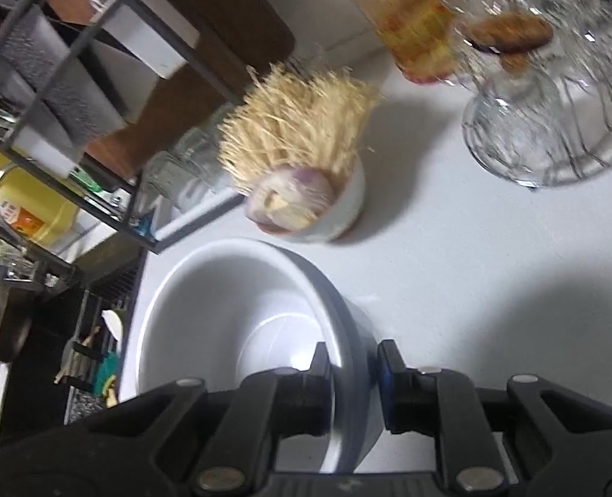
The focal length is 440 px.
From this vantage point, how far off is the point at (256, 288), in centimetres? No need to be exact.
19 cm
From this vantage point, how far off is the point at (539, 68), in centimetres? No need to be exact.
25 cm
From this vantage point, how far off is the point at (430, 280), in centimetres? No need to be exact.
35 cm
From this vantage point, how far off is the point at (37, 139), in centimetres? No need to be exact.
48 cm
